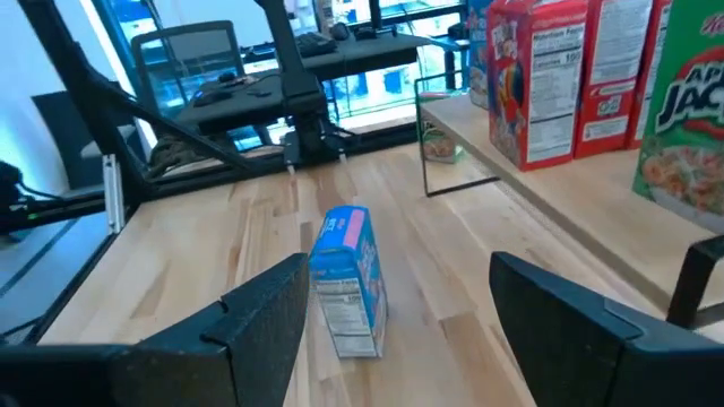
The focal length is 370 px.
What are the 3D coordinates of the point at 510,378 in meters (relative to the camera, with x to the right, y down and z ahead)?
(0.118, 0.145, 0.303)

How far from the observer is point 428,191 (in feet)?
1.95

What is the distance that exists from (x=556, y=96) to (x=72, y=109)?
4.01m

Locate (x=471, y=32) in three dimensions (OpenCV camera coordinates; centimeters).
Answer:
(12.3, -20.6, 43.7)

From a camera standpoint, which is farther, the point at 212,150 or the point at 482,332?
the point at 212,150

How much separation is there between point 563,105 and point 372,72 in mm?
936

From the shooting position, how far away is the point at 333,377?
330 millimetres

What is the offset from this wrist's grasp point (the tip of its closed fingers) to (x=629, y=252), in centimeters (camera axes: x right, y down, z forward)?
(13.4, 0.8, 9.2)

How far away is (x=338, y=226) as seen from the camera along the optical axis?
1.000 ft

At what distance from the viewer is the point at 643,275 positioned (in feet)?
0.61

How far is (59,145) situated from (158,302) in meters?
3.76

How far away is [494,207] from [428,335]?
24.4 centimetres

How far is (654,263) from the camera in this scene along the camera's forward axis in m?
0.19

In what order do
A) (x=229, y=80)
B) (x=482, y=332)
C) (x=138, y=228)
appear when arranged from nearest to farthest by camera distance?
(x=482, y=332), (x=138, y=228), (x=229, y=80)

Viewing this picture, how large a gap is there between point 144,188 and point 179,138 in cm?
13.6

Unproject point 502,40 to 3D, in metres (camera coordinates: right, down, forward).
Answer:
(0.104, -0.128, 0.283)

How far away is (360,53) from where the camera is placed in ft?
3.60

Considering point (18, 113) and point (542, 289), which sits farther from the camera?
point (18, 113)

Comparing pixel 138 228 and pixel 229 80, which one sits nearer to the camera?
pixel 138 228

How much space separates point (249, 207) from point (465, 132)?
0.41m

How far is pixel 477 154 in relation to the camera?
354 millimetres

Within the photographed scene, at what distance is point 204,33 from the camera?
1.63 meters

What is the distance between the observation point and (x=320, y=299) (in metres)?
0.30

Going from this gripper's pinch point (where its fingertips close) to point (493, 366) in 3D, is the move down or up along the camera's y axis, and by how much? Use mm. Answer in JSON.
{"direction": "down", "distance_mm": 122}

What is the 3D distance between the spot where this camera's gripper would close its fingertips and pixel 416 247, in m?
0.37

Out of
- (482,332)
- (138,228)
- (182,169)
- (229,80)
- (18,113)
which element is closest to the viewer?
(482,332)

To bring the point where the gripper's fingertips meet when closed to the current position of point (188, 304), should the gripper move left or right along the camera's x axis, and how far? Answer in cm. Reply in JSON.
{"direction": "left", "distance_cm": 23.2}
